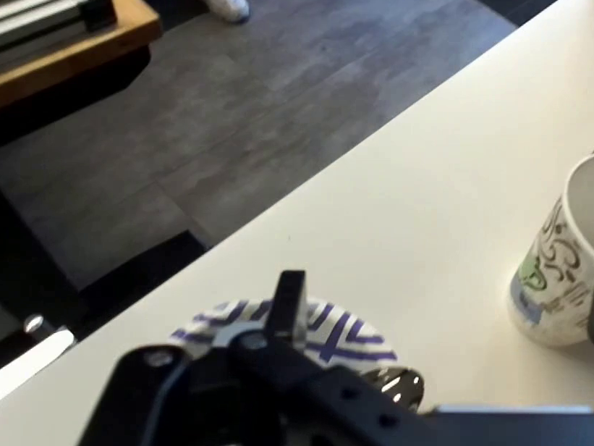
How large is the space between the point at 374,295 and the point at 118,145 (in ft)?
4.172

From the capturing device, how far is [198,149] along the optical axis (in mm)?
1479

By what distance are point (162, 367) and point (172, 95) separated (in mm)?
1564

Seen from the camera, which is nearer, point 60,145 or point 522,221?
point 522,221

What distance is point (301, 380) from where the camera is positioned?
0.094 metres

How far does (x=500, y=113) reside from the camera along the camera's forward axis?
0.440m

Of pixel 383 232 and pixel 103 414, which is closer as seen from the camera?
pixel 103 414

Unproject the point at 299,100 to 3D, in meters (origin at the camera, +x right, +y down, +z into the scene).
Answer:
(0.009, -0.365, 1.598)

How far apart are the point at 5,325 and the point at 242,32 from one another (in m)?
1.093

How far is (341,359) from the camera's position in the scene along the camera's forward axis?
303 mm

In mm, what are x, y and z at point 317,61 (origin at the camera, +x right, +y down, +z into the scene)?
(67, -508, 1689)

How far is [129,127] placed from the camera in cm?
151.1

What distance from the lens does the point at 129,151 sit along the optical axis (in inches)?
57.67

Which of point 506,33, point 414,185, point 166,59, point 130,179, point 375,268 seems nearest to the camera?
point 375,268

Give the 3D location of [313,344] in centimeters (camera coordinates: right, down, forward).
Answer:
(1.0, 7.1, 30.9)

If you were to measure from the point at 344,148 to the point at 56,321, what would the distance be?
0.844m

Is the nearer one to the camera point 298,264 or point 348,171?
point 298,264

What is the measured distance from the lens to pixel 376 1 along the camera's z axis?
1864 mm

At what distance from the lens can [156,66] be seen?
1641 millimetres

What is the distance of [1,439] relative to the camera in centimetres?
29.2

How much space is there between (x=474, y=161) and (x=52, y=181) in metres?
1.244

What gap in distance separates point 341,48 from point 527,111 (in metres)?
1.368

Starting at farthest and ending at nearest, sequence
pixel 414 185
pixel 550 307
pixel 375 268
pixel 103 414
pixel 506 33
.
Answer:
pixel 506 33 > pixel 414 185 > pixel 375 268 > pixel 550 307 > pixel 103 414
